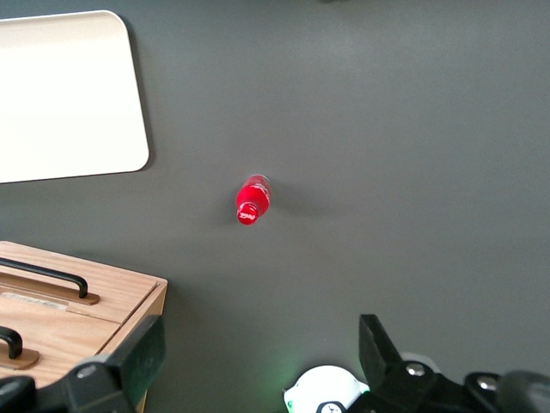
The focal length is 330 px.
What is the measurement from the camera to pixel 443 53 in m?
0.569

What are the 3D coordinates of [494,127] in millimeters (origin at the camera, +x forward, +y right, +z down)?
(601, 395, -145)

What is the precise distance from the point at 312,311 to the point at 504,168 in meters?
0.465

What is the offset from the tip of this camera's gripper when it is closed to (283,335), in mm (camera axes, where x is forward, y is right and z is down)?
(547, 19, 219)

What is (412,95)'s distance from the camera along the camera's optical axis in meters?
0.586

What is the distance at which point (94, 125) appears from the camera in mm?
588

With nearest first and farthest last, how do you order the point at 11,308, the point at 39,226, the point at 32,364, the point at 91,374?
1. the point at 91,374
2. the point at 32,364
3. the point at 11,308
4. the point at 39,226

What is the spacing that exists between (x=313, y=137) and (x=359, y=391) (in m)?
0.523

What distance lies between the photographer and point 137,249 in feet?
2.133

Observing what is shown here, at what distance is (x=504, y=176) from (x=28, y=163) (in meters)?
0.889

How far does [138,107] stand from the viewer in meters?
0.582

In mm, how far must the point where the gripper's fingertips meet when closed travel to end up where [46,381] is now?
403

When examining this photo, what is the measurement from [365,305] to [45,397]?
658mm

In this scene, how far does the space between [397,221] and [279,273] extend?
253mm

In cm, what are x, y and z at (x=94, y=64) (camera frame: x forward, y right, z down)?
(56.4, -31.7, -24.4)

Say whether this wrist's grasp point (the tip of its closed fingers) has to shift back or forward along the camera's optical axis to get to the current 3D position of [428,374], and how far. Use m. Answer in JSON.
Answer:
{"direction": "back", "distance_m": 0.064}

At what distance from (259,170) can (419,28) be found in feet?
1.208

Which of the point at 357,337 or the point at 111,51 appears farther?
the point at 357,337

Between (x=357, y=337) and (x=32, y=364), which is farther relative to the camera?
(x=357, y=337)

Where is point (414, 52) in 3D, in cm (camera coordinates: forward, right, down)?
(56.8, 23.5, -26.8)

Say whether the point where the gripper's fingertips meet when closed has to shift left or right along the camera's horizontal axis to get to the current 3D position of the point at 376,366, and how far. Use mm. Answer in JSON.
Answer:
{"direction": "right", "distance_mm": 41}

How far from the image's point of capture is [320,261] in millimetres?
662

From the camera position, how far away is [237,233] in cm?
64.5

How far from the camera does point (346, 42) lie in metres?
0.563

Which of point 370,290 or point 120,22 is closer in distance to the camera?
point 120,22

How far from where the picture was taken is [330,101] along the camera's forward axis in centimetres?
58.7

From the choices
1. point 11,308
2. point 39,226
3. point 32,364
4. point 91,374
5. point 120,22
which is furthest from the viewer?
point 39,226
